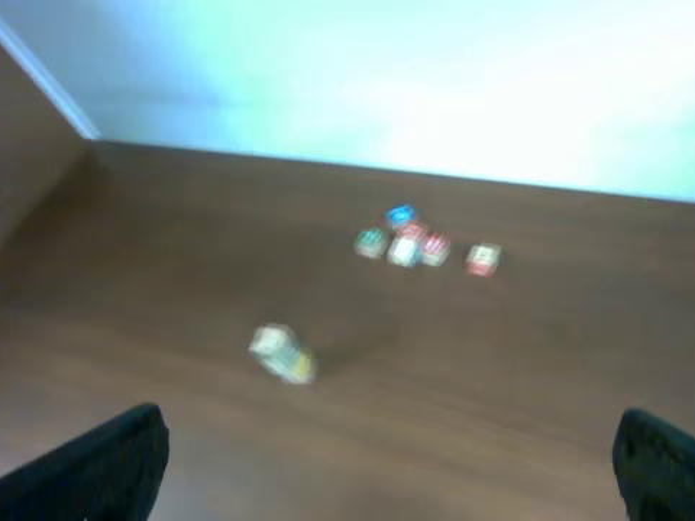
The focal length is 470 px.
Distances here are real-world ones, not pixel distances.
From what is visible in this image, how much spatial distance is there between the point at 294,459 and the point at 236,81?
61.9 centimetres

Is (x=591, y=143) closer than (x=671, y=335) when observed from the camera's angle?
No

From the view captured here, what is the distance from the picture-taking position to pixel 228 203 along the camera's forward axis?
2.996 ft

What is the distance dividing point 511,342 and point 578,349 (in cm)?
8.5

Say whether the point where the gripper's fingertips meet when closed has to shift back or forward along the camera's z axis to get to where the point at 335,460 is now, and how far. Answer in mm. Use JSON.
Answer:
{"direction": "forward", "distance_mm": 487}

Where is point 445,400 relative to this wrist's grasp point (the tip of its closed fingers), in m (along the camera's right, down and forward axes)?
(0.118, 0.144, 0.497)

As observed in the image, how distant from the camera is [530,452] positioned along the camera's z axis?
531mm

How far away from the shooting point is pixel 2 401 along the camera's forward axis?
2.485 ft

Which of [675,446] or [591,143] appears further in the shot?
[591,143]

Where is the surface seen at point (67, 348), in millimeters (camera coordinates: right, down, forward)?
(-446, 140, 790)

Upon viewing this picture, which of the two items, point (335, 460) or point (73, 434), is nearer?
point (335, 460)

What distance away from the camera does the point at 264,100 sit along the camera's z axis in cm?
84.0

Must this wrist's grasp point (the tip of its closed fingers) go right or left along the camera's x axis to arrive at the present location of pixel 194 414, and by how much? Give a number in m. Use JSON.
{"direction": "left", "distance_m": 0.216}

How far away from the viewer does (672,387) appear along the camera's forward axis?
1.751 feet

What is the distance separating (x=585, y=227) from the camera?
696 millimetres

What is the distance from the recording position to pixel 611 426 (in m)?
0.525

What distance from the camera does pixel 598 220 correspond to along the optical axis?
697mm

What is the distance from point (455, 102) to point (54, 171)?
883 millimetres

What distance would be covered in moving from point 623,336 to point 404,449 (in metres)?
0.319

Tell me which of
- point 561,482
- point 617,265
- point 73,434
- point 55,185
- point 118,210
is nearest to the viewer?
point 561,482

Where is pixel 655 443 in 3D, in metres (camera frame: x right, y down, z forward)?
(0.053, 0.032, 0.077)

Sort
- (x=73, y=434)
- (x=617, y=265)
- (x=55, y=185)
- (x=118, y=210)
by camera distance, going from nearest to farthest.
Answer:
(x=617, y=265), (x=73, y=434), (x=118, y=210), (x=55, y=185)

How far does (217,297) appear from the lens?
781 millimetres

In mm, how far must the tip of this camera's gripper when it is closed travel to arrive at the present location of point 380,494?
512

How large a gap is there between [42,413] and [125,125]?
61.3 cm

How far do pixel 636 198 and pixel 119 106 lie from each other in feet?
3.280

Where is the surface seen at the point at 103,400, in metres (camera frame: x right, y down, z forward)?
(-0.353, 0.204, 0.715)
